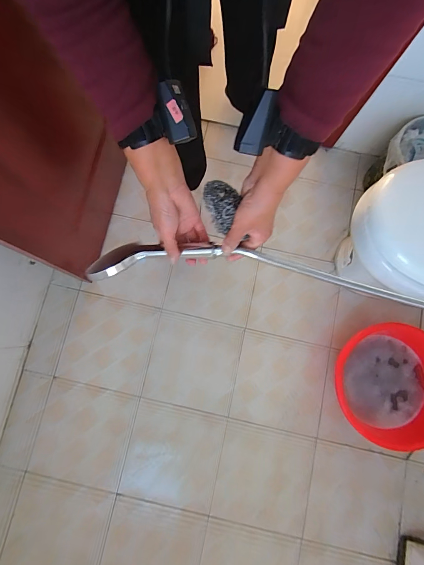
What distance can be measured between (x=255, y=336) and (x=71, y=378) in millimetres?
642

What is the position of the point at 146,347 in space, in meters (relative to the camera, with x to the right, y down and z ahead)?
(-0.230, 0.226, 1.032)

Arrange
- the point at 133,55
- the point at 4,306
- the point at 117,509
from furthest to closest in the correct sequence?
1. the point at 117,509
2. the point at 4,306
3. the point at 133,55

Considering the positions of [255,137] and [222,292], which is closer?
[255,137]

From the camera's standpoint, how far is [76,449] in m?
0.968

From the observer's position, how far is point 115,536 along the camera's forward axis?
934mm

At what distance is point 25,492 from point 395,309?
1360 millimetres

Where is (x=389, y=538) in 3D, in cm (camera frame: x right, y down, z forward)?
(54.6, 79.4, 98.2)

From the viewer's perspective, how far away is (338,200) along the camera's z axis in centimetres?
117.8

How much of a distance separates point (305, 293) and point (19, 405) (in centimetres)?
104.5

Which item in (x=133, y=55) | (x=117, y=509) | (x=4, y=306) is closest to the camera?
(x=133, y=55)

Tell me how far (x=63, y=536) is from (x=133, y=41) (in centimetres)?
125.8

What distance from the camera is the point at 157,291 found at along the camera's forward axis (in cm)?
105.9

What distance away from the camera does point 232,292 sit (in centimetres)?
108.0

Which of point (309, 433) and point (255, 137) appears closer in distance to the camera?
point (255, 137)

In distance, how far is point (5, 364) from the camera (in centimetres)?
89.8

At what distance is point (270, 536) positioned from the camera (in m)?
0.951

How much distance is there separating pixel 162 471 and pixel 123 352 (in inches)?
16.03

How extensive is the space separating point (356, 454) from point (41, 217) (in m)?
1.175

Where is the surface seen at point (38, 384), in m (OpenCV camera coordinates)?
(-0.583, 0.340, 0.973)

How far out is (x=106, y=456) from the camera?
97.0 cm

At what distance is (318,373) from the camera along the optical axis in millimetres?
1061

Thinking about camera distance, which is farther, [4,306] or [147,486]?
[147,486]
